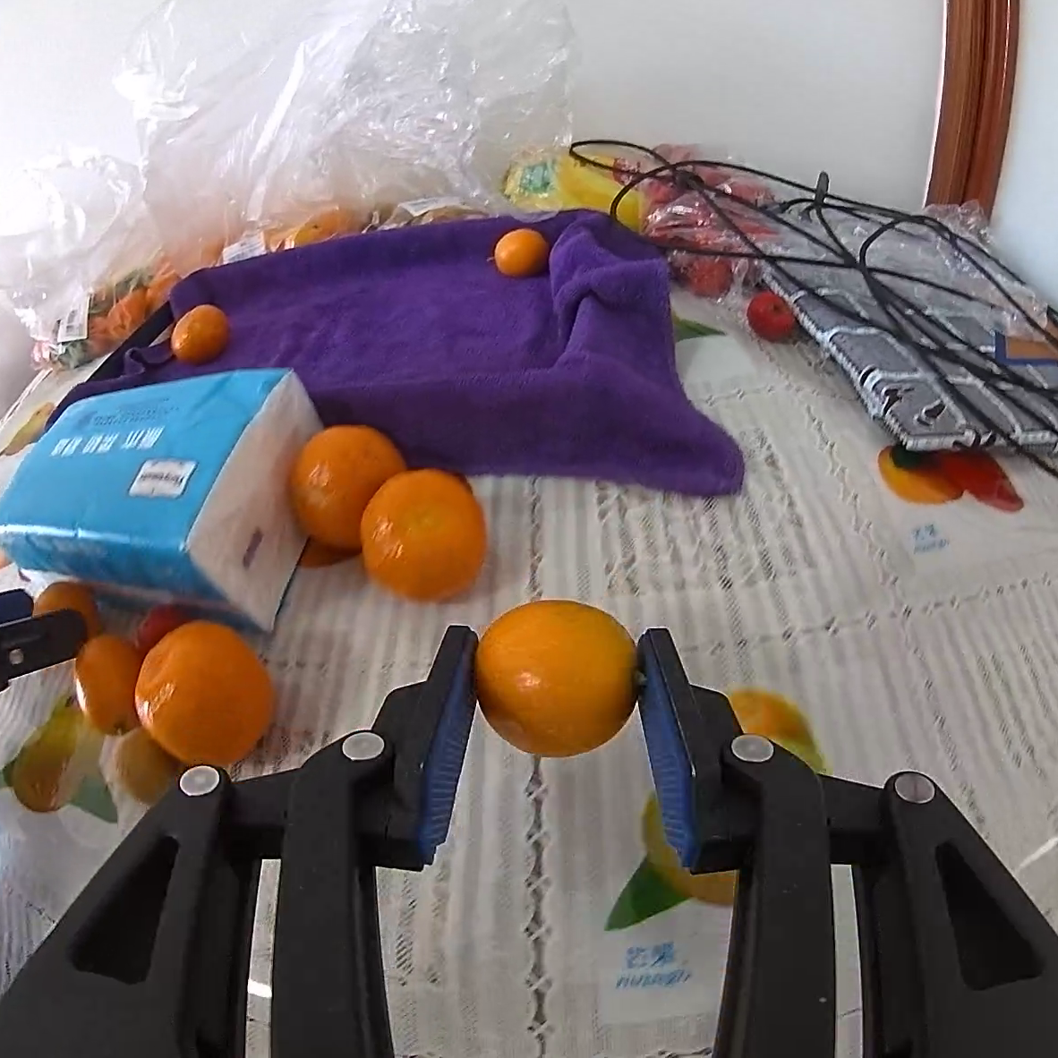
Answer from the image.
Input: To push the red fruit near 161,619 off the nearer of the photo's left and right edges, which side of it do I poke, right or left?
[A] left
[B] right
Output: [B]
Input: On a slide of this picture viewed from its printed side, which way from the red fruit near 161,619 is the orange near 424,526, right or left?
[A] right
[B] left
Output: [A]
